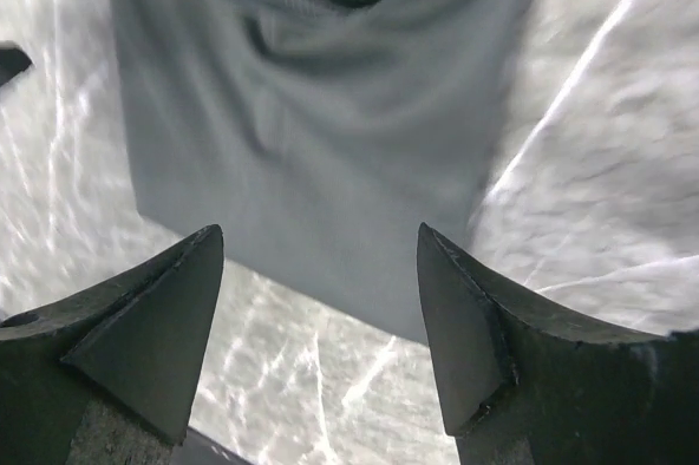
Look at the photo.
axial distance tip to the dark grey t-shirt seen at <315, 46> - 10.4 cm
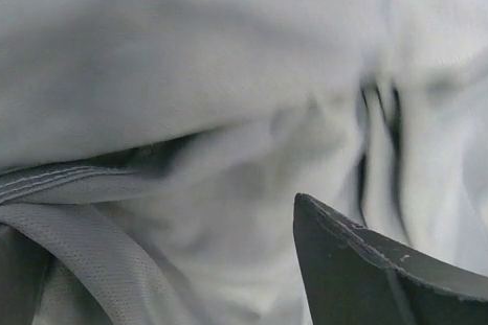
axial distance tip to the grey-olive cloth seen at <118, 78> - 2.9 cm
